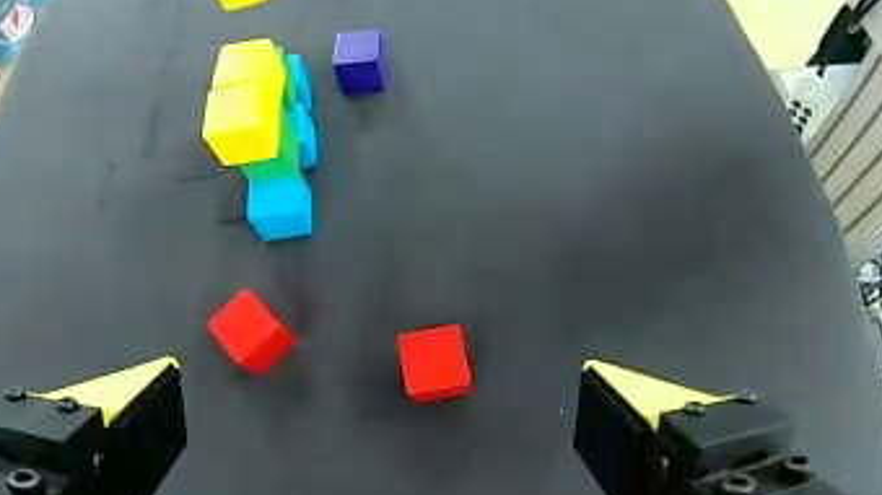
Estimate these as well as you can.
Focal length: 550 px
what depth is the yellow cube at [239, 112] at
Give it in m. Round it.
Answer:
0.27 meters
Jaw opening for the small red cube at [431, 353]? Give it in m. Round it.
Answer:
0.03 meters
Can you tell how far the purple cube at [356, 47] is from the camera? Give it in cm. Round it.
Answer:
36 centimeters
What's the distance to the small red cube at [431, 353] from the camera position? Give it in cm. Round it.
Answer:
25 centimeters
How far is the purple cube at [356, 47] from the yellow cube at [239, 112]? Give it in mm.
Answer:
119 millimeters
